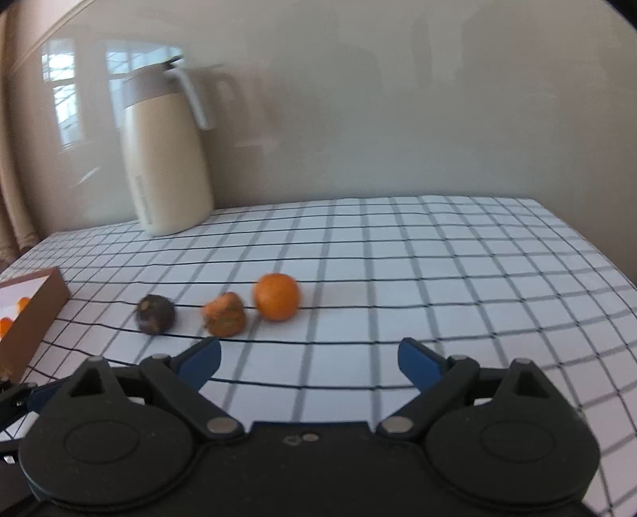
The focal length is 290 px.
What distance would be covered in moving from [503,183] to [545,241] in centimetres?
18.1

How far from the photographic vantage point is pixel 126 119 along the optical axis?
340 mm

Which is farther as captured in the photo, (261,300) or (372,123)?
(372,123)

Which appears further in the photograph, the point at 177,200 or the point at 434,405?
the point at 177,200

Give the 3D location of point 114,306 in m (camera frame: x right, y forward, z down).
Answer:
(-0.221, 0.276, 0.041)

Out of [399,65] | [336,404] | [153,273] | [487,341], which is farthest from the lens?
[399,65]

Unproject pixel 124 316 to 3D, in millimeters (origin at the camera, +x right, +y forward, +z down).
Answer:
(-193, 259, 48)

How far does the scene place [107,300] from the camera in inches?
11.32

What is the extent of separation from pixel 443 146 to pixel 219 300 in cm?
41.3

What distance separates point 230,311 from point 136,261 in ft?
0.797

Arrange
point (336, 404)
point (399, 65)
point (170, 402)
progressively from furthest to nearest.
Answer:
point (399, 65), point (336, 404), point (170, 402)

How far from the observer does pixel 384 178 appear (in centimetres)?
46.0

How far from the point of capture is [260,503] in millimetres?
37

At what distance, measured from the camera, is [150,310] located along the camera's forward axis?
0.225 m

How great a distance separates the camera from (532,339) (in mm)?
177

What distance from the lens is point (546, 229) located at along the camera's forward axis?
12.67 inches

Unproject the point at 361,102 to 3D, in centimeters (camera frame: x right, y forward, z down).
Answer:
(7.6, 40.0, -25.8)

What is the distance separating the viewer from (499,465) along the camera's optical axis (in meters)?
0.039

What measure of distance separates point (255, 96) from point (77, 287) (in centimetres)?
39.5

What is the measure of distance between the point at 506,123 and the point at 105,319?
2.076 feet

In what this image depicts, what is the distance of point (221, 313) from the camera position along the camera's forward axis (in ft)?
0.690

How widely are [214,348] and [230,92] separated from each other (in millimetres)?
445
